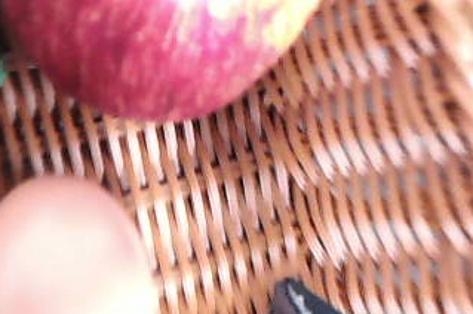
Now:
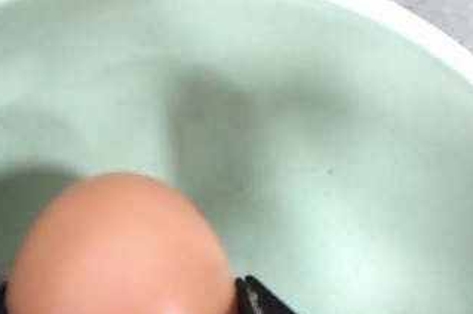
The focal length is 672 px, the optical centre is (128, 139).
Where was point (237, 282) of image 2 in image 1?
on the gripper
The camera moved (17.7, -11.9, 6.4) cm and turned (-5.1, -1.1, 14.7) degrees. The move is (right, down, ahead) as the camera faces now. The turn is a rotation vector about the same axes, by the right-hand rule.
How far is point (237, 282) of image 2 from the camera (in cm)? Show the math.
In image 1: it moves with the camera, so can't triangulate
Depth by eye ~ 12.3 cm
